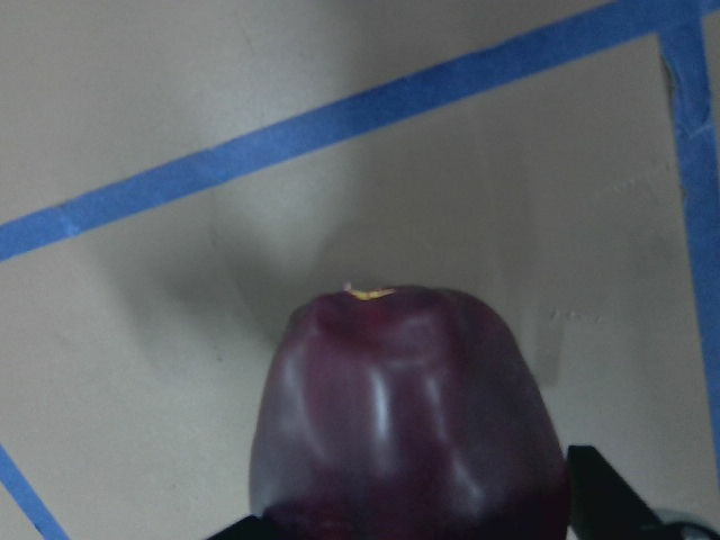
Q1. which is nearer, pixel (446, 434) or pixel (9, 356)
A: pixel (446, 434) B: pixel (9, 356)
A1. A

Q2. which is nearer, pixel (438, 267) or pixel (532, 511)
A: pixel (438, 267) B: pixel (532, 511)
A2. B

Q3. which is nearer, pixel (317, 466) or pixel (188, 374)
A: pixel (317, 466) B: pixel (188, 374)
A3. A

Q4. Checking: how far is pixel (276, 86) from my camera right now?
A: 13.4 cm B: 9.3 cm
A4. A

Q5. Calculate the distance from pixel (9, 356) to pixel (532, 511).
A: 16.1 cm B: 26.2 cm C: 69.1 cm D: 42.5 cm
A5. A

